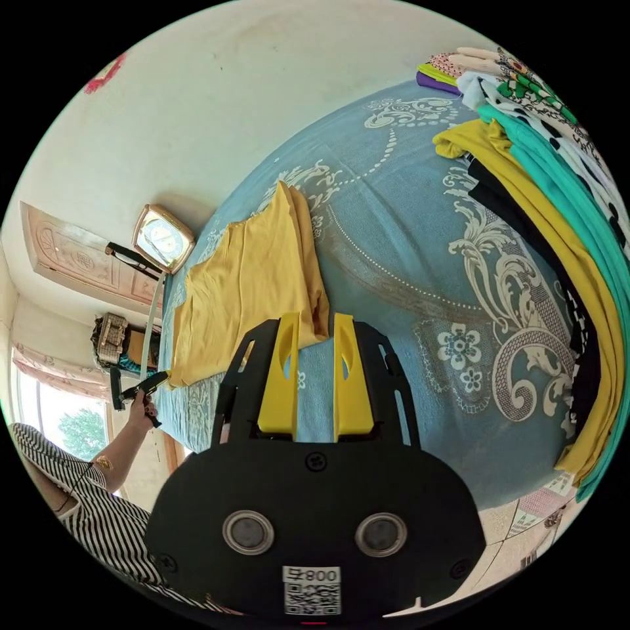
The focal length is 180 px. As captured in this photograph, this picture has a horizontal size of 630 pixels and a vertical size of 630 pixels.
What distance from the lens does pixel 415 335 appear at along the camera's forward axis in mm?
147

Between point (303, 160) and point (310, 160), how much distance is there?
33 mm

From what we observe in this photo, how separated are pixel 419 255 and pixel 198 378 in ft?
1.599

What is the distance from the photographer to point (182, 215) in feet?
2.314

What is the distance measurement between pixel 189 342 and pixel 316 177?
1.764 ft

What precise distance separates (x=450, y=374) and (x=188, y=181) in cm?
105.1

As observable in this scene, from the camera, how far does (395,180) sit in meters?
0.198

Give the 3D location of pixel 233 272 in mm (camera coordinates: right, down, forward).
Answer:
(-181, -106, 370)

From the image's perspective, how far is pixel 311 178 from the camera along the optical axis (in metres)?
0.321

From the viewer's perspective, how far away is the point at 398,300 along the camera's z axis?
16.5 cm

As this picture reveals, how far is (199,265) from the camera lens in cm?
50.8

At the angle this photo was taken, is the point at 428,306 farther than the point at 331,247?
No

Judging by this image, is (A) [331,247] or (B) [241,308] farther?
(B) [241,308]

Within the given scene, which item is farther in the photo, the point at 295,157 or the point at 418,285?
the point at 295,157

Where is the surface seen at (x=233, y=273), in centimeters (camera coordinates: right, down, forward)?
(-17.7, -10.0, 36.6)

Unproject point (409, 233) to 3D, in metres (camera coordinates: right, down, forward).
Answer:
(0.102, -0.094, 0.172)

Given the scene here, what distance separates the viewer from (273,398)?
0.068 metres

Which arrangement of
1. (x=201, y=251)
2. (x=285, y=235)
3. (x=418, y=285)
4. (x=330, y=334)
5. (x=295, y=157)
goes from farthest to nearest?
(x=201, y=251) > (x=295, y=157) > (x=285, y=235) > (x=330, y=334) > (x=418, y=285)

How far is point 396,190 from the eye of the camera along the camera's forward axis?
0.193 meters

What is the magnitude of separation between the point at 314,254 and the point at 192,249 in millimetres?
895

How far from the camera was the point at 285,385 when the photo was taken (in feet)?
0.241

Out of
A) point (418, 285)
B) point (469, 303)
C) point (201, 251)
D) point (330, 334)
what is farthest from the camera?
point (201, 251)

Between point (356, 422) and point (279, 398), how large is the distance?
0.031m
